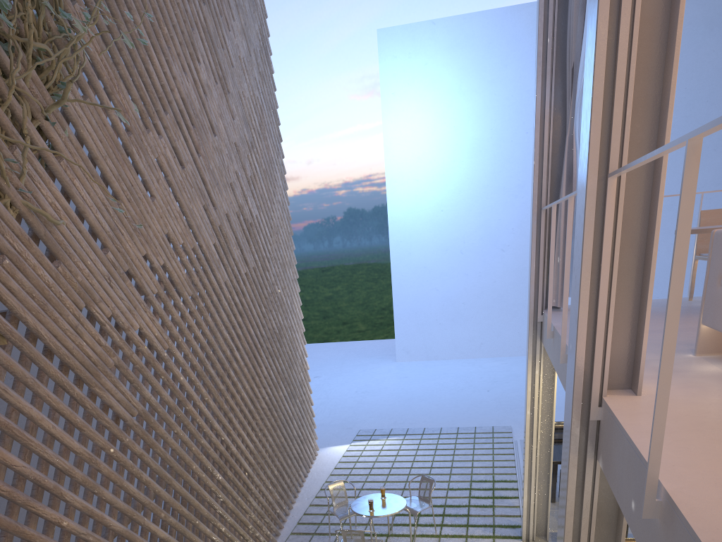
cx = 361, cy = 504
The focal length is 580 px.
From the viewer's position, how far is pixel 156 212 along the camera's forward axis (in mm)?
2337

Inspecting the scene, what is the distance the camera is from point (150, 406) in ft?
7.44

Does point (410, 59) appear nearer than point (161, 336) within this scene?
No

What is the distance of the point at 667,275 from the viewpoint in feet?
27.2

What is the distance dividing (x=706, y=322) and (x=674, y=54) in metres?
0.74

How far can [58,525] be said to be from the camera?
5.46ft

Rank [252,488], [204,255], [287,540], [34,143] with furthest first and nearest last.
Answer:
[287,540]
[252,488]
[204,255]
[34,143]

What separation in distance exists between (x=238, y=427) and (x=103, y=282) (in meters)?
1.37

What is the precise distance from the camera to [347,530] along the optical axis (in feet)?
10.5

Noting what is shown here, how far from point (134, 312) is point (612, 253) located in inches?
63.9

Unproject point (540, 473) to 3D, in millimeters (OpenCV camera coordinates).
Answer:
(1093, -186, 3533)

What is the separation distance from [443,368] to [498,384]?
57.1 inches

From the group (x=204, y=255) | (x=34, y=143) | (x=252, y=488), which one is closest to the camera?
(x=34, y=143)

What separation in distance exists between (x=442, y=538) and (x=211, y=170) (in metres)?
2.47

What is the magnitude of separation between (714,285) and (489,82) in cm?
800

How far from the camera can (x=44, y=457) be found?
63.4 inches

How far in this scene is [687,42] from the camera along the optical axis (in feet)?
23.7

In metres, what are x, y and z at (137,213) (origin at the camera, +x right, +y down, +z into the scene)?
(-0.84, -1.10, 2.19)

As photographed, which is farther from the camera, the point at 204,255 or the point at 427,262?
the point at 427,262

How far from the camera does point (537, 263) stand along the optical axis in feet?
9.91

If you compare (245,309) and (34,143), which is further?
(245,309)

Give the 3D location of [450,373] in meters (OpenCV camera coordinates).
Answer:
(1.29, -1.90, 8.42)

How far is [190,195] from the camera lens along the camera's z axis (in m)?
2.71
